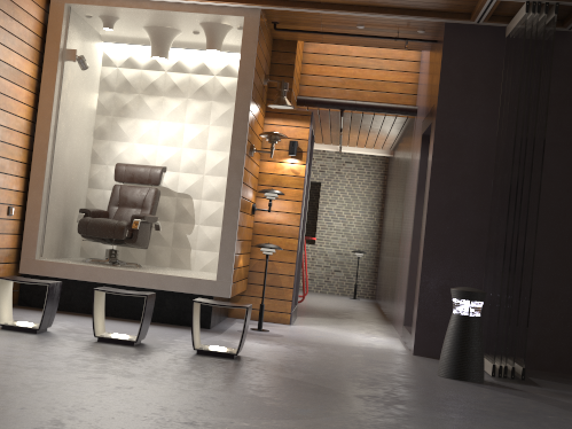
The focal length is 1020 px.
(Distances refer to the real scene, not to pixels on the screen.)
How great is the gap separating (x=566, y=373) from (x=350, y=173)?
32.4ft

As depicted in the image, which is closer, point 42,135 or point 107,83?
point 42,135

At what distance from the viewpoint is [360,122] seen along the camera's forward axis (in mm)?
13271

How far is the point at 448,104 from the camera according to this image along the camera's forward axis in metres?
9.40

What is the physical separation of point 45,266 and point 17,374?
12.8 feet

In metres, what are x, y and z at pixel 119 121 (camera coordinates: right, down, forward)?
(-1.84, -1.03, 11.09)

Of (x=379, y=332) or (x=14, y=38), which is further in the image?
(x=379, y=332)

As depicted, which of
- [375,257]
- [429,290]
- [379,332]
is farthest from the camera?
[375,257]

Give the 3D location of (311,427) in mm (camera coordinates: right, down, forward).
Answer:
(120, 1053, 5114)

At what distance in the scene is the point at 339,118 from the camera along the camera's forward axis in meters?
13.1

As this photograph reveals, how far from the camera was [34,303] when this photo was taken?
9573mm

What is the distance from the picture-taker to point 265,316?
10999mm

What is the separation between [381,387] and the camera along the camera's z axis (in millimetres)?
6924

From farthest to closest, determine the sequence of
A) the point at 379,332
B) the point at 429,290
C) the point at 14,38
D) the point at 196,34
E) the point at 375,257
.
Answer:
the point at 375,257 > the point at 379,332 > the point at 196,34 > the point at 429,290 > the point at 14,38

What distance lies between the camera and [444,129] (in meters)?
9.39

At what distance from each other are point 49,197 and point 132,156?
162cm

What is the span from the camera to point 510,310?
26.7 feet

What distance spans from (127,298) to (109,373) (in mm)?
3512

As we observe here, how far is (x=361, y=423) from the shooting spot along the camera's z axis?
5.40m

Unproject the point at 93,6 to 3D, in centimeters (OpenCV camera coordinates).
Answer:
(-183, -198, 949)

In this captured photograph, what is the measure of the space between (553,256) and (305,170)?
9.46ft

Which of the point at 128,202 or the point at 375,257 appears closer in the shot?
the point at 128,202

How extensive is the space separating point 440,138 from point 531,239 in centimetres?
150
